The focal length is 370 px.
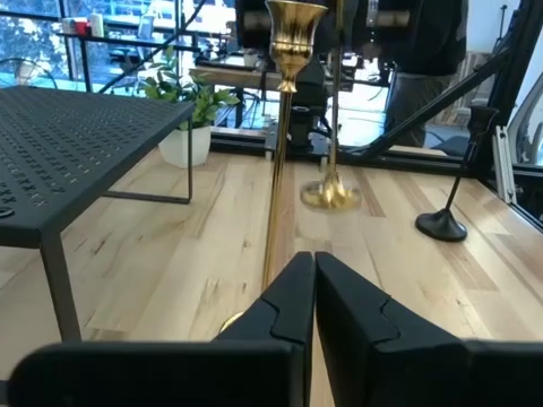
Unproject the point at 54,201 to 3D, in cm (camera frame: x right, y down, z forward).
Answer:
(-11.8, -0.1, 20.1)

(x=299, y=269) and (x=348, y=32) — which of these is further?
(x=348, y=32)

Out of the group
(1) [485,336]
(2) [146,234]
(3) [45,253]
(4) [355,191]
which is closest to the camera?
(3) [45,253]

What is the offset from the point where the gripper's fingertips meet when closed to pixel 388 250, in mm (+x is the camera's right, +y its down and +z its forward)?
(133, 39, 344)

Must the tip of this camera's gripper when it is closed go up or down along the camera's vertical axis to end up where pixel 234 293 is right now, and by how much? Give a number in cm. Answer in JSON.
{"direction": "down", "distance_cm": 6.8}

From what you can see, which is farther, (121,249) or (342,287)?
(121,249)

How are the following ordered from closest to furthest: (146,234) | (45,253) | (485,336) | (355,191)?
(45,253) → (485,336) → (146,234) → (355,191)

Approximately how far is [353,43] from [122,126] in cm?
26.6

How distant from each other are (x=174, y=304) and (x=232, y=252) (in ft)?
0.33

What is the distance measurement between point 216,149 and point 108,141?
446mm

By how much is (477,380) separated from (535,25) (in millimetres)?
769

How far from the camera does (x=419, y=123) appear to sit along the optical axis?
2.245 feet

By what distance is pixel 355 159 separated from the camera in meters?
0.73

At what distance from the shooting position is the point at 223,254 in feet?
1.36

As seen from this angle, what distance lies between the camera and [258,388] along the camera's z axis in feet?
0.12

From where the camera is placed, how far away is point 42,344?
286 millimetres

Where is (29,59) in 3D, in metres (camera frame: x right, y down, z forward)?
(-2.454, -1.466, 3.774)

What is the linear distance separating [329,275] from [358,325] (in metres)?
0.02

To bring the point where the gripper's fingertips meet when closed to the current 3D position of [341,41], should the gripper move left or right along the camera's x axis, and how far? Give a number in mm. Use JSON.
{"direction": "right", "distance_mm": 65}

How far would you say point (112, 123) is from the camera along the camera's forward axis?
1.151 ft

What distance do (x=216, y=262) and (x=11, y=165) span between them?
0.695 ft

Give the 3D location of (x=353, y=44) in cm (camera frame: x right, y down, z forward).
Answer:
(9.4, -18.1, 41.5)

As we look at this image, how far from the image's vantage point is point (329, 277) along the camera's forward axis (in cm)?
8.5

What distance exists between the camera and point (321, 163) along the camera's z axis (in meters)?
0.72

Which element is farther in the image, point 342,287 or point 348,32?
point 348,32

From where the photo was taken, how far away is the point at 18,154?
10.33 inches

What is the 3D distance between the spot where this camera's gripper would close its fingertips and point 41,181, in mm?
194
